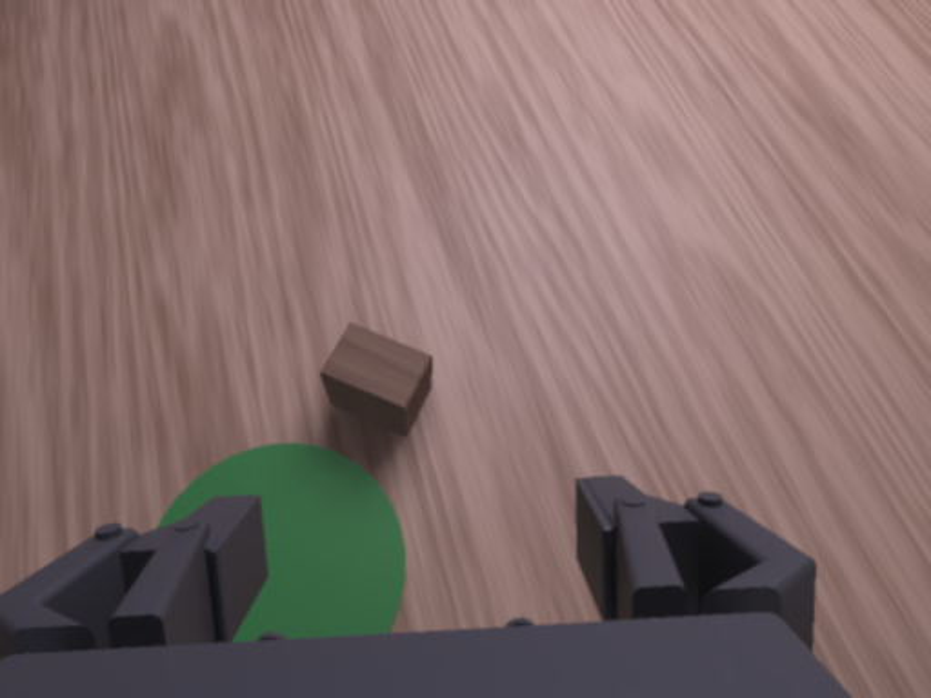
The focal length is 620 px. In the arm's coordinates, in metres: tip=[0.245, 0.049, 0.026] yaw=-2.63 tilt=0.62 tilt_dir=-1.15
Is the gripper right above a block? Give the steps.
Block: pixel (379, 378)
Going straight down, the gripper lands at: (422, 582)
Offset right in the image ≈ -0.015 m
Offset up in the image ≈ 0.071 m
Image right, in the arm's axes = (cos(yaw), sin(yaw)) = (cos(-2.63), sin(-2.63)) = (-0.872, -0.490)
Image up, in the arm's axes = (-sin(yaw), cos(yaw)) = (0.490, -0.872)
Move = offset right · image right + offset up · image up = -0.015 · (-0.872, -0.490) + 0.071 · (0.490, -0.872) = (0.048, -0.055) m
Target = tip + move = (0.245, 0.049) + (0.048, -0.055) = (0.293, -0.006) m
Distance to move = √(0.048² + (-0.055)²) = 0.073 m
Lined up (within 0.02 m)? 0.073 ≥ 0.02, so no
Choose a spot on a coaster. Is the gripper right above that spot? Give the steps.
Coaster: pixel (313, 540)
Going straight down, the gripper lands at: (422, 582)
Offset right in the image ≈ -0.041 m
Offset up in the image ≈ 0.016 m
Image right, in the arm's axes = (cos(yaw), sin(yaw)) = (cos(-2.63), sin(-2.63)) = (-0.872, -0.490)
Image up, in the arm's axes = (-sin(yaw), cos(yaw)) = (0.490, -0.872)
Move = offset right · image right + offset up · image up = -0.041 · (-0.872, -0.490) + 0.016 · (0.490, -0.872) = (0.044, 0.006) m
Target = tip + move = (0.245, 0.049) + (0.044, 0.006) = (0.289, 0.055) m
Distance to move = √(0.044² + 0.006²) = 0.044 m
Lined up (within 0.02 m)? 0.044 ≥ 0.02, so no
